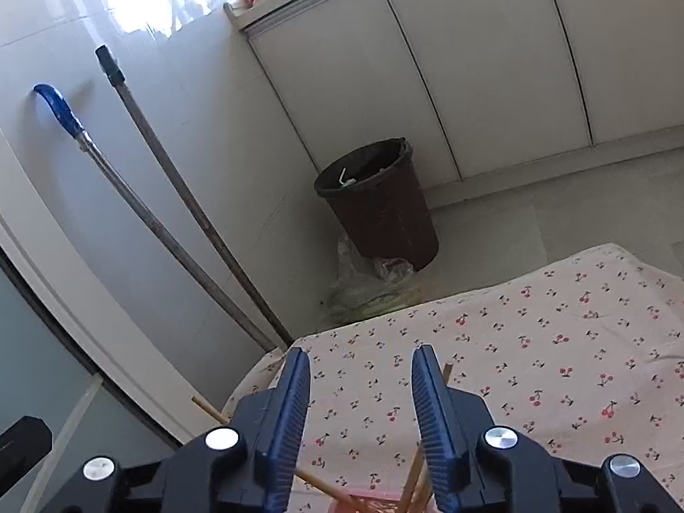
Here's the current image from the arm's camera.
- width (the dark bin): 21.6 centimetres.
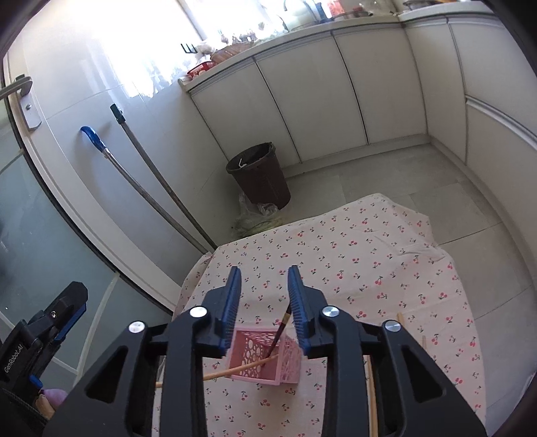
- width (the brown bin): 21.6 centimetres.
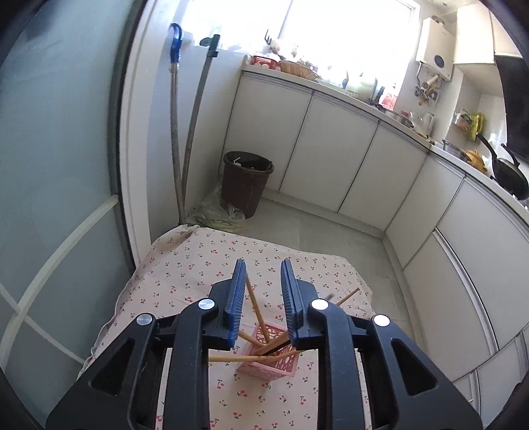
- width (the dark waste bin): 21.7 centimetres.
